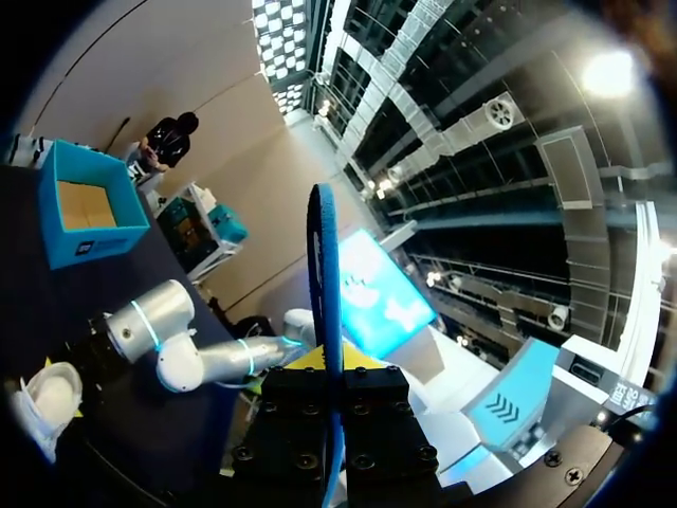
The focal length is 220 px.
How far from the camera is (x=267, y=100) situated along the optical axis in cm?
191.3

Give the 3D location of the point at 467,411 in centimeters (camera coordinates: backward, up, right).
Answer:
(-146.6, -141.7, 121.6)

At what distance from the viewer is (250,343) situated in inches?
20.54

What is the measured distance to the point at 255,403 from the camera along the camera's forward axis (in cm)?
171.2

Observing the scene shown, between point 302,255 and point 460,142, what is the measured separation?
3.895 m

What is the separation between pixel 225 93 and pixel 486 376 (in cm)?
457.8

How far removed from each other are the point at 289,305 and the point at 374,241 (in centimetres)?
104.0

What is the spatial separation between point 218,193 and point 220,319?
1.403 meters

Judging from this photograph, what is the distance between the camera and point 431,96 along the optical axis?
3669 millimetres

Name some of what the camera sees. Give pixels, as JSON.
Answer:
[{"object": "insole", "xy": [324, 275]}]

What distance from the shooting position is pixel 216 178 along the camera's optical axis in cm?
219.4

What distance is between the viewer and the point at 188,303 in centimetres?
36.5

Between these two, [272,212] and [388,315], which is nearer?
[388,315]

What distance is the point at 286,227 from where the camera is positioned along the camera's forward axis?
2.230 metres

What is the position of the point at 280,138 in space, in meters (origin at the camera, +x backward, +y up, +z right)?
(-2.291, 1.417, -0.653)

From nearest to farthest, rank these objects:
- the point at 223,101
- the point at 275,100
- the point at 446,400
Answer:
the point at 223,101, the point at 275,100, the point at 446,400

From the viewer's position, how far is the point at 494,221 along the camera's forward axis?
4.243 m

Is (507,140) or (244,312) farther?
(507,140)
